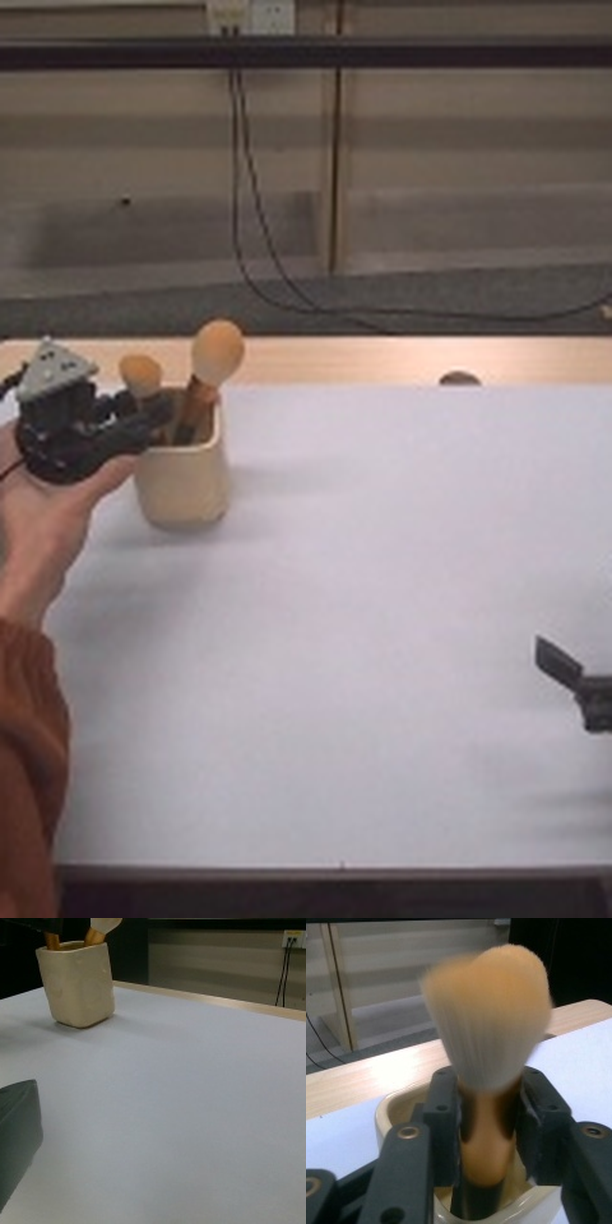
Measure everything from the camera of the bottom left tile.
the cup located at (77,980)_width (centimeters): 9.7
